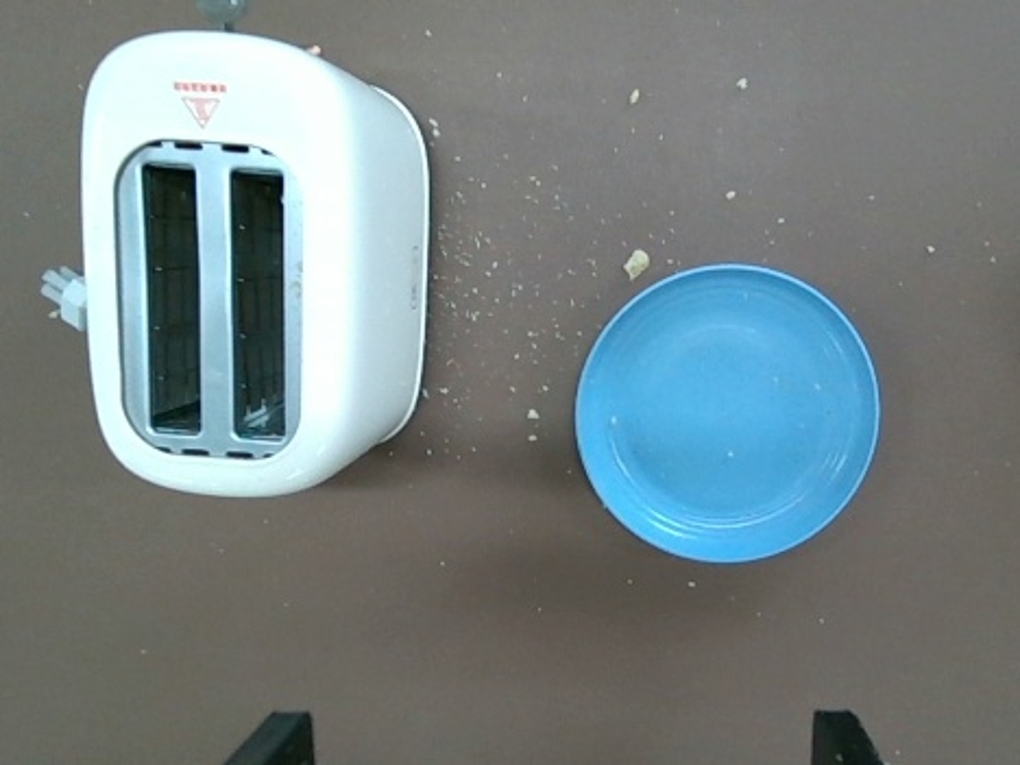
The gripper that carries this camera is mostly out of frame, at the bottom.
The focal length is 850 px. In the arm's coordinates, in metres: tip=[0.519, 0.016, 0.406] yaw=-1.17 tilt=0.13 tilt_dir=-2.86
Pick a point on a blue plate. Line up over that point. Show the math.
Blue plate: at (726, 410)
Where the gripper would land: (612, 374)
Error right in the picture ≈ 0.076 m
Error up in the picture ≈ -0.028 m
Picture right, in the arm's axes = (cos(yaw), sin(yaw)) = (cos(-1.17), sin(-1.17)) = (0.390, -0.921)
Picture up, in the arm's axes = (-sin(yaw), cos(yaw)) = (0.921, 0.390)
Move = error right * picture right + error up * picture up = 0.076 * (0.390, -0.921) + (-0.028) * (0.921, 0.390) = (0.004, -0.081) m
Goal = tip + move = (0.519, 0.016) + (0.004, -0.081) = (0.523, -0.065) m
Length of the move = sqrt(0.004^2 + (-0.081)^2) = 0.081 m
Lined up already (within 0.02 m)? 0.081 >= 0.02, so no
